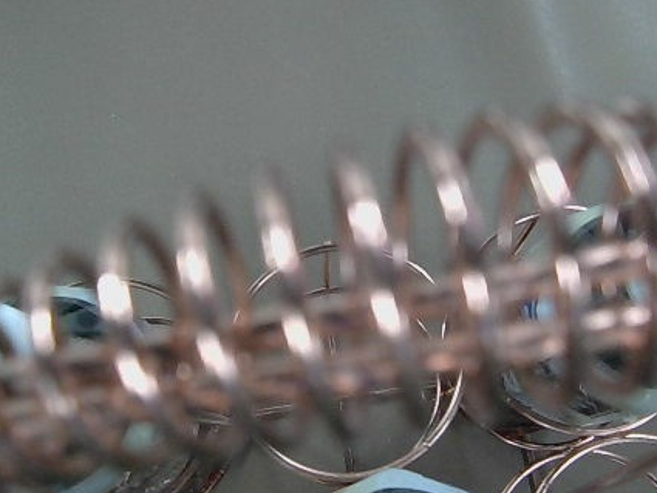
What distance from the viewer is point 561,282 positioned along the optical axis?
18.1 cm

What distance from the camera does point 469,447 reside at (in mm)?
359

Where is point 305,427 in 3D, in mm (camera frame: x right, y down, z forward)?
(-12, 91, 359)

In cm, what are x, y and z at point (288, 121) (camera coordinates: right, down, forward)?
(-2.4, -7.4, 42.6)

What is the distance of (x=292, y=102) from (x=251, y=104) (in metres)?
0.025

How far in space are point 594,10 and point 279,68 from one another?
0.203m

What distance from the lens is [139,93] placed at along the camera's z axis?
0.433 m

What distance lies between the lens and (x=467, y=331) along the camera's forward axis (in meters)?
0.190

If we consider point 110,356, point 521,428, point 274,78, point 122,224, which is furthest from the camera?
point 274,78

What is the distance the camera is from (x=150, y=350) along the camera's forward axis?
17.2 centimetres

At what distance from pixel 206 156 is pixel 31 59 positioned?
127 millimetres

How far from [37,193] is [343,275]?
0.179 meters

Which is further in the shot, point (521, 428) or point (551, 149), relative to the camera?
point (551, 149)

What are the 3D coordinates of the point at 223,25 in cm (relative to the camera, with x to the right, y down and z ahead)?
(-6.5, -13.7, 45.0)

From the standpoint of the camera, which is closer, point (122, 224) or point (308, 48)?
point (122, 224)

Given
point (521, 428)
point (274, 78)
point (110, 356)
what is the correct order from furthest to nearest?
1. point (274, 78)
2. point (521, 428)
3. point (110, 356)

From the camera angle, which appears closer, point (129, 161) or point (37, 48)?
point (129, 161)

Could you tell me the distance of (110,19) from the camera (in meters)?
0.452

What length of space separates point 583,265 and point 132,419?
11.9cm

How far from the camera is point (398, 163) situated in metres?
0.415

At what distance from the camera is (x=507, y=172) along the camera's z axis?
412 mm

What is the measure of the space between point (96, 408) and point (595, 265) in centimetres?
12.7

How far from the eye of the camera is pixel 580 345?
0.187m
